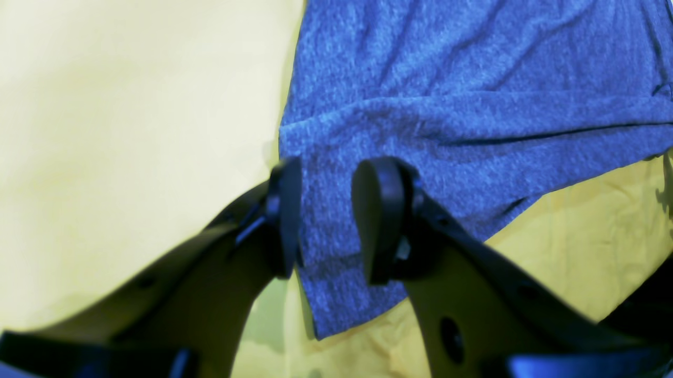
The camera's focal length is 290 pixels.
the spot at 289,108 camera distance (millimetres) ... 186
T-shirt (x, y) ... 473,105
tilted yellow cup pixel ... Not visible.
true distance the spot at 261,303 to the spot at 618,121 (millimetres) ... 404
